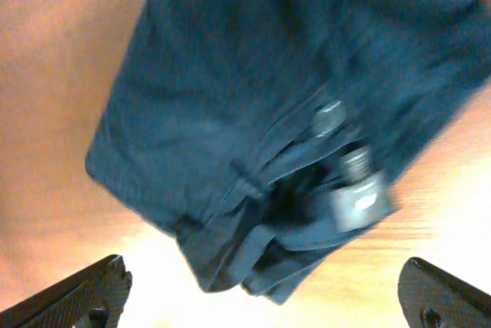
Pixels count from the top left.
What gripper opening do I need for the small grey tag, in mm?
46 millimeters
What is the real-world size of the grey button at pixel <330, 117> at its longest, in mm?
30 millimeters
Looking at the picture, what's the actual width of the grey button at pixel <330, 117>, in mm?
19 millimeters
